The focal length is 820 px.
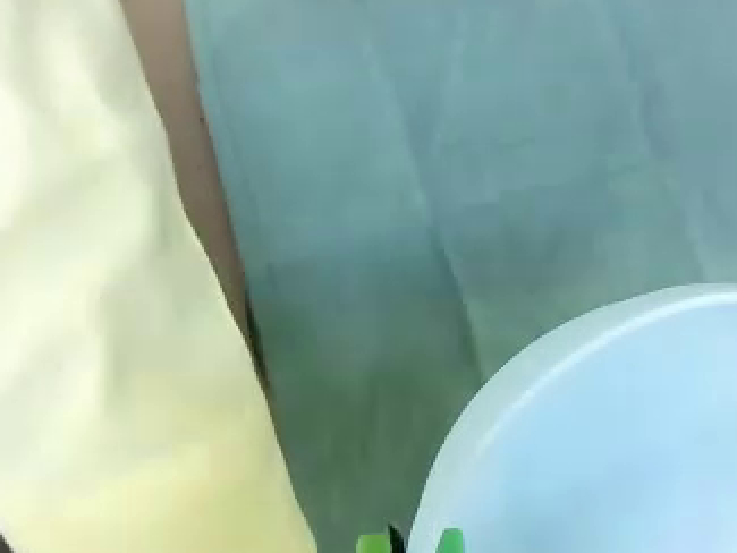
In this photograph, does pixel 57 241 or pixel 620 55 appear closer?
pixel 57 241

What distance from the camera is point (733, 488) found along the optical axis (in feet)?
0.609

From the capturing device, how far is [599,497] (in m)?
0.184

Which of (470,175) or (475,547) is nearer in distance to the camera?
(475,547)

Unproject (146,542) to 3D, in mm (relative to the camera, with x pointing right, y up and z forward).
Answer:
(-64, -76, 222)

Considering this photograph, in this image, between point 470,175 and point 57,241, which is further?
point 470,175

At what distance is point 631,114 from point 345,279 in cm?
17.6

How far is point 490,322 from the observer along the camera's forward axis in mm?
412

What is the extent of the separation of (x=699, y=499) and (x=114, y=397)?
0.155 meters

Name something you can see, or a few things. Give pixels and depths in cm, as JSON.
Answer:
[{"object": "pale yellow sleeve", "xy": [7, 173], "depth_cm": 20.5}]

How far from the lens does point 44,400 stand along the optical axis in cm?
21.1

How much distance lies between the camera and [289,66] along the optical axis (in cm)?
39.7

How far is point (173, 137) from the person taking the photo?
0.399 meters

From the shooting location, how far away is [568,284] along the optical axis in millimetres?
418

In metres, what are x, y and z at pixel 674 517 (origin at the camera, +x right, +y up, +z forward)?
(0.075, -0.059, 0.187)

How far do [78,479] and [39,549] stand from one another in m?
0.027

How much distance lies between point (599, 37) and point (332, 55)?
143 mm

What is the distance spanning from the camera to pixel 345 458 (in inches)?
16.31
